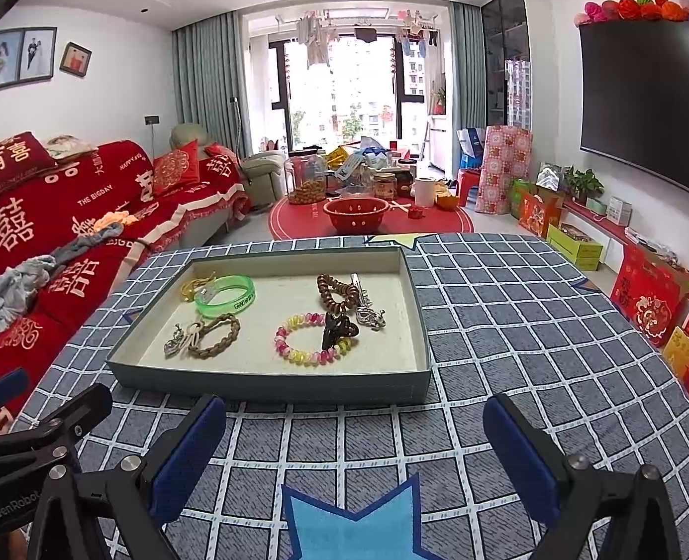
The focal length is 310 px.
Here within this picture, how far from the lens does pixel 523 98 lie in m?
2.028

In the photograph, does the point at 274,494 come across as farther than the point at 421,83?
No

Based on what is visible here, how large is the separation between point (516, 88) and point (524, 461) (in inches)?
122.78

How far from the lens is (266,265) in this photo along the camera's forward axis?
394mm

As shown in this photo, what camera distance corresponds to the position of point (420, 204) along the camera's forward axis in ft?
3.511

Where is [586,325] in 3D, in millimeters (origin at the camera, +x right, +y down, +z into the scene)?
(278, 44, 268)

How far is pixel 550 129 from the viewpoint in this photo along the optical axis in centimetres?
197.6

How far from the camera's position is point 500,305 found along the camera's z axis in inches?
12.37

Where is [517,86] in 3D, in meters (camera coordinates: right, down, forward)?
(1.536, -1.825, 2.057)

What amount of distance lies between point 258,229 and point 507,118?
8.355ft

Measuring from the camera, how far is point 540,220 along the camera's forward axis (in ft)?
6.116

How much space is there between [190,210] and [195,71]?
7.793 ft

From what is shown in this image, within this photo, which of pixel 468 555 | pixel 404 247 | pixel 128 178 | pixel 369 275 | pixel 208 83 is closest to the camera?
pixel 468 555

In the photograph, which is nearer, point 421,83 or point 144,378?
point 144,378

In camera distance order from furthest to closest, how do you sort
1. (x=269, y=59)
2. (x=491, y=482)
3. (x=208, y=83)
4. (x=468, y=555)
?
(x=269, y=59)
(x=208, y=83)
(x=491, y=482)
(x=468, y=555)

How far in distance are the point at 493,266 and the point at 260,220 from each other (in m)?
2.363

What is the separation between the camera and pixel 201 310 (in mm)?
324

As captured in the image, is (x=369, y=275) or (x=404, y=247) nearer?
(x=369, y=275)

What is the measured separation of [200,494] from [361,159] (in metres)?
1.316

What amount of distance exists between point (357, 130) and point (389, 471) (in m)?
4.811

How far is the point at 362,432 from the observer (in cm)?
19.4

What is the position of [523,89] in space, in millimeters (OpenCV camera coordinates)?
(1537, -1735, 1970)

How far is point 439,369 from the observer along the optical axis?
0.243 meters
